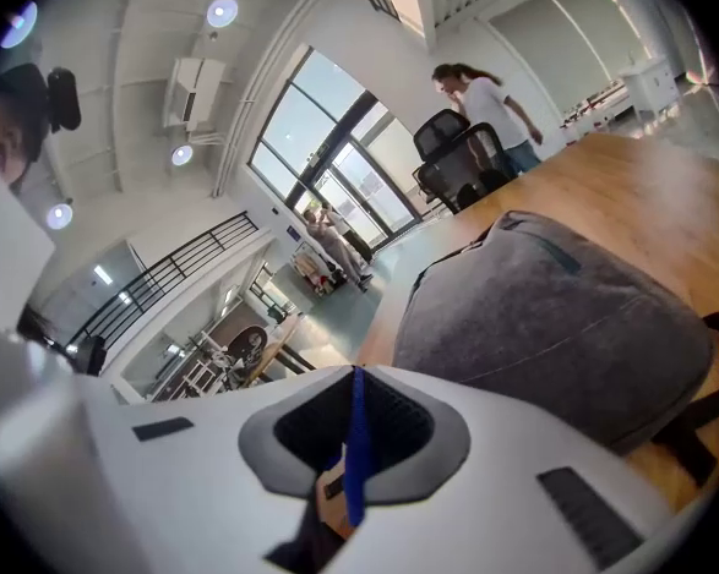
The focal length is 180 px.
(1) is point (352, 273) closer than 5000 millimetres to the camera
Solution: Yes.
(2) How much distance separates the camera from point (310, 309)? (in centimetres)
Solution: Approximately 564.8 centimetres.
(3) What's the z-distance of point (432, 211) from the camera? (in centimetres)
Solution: Approximately 342.2 centimetres.
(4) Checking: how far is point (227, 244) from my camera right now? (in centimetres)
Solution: Approximately 459.5 centimetres.
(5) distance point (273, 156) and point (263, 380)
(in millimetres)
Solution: Approximately 5231 millimetres.
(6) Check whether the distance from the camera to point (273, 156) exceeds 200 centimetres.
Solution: Yes.
